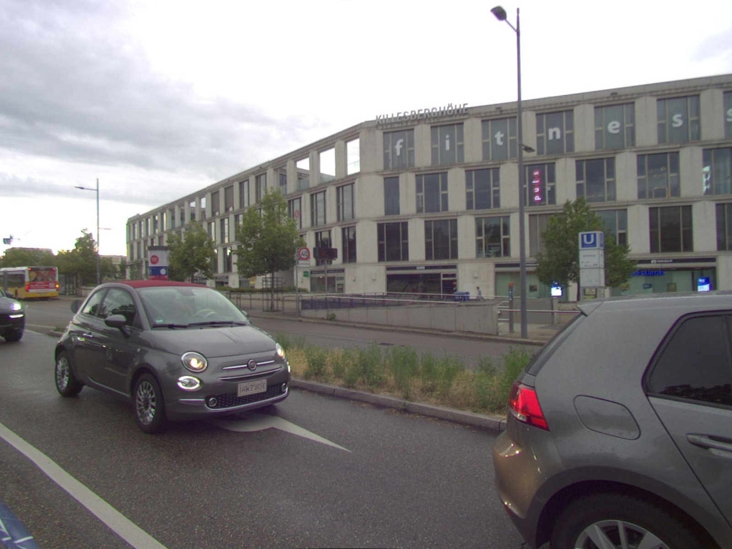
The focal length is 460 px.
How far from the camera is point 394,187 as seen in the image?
4348 cm

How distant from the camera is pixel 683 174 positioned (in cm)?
3436

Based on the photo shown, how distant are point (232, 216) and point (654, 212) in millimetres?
46067

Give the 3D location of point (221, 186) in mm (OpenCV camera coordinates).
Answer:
(-19948, -11760, 62065)

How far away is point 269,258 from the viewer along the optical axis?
79.5 ft

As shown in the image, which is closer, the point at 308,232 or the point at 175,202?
the point at 308,232

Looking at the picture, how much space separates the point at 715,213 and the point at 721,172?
17.0 feet

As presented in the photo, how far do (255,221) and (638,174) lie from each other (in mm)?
29184

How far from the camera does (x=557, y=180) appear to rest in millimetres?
36659

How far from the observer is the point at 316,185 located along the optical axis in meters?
45.9

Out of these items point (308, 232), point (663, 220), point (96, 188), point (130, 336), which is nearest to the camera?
point (130, 336)

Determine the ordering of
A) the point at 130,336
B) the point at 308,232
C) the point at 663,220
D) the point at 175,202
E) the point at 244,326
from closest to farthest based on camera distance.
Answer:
the point at 130,336, the point at 244,326, the point at 663,220, the point at 308,232, the point at 175,202

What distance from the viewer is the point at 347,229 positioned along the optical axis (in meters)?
42.8

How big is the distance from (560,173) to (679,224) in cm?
906

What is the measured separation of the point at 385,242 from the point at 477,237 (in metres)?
7.86

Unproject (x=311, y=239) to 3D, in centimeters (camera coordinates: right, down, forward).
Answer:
(-558, -345, 4648)

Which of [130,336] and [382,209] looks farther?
[382,209]

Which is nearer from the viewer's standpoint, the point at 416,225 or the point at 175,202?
the point at 416,225

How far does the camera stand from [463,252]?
126ft

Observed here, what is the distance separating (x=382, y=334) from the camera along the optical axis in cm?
1603

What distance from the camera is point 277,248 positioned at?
80.1 feet

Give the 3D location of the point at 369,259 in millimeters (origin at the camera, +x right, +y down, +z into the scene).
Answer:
(300, -1318, 40505)

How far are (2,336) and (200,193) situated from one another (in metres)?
59.3
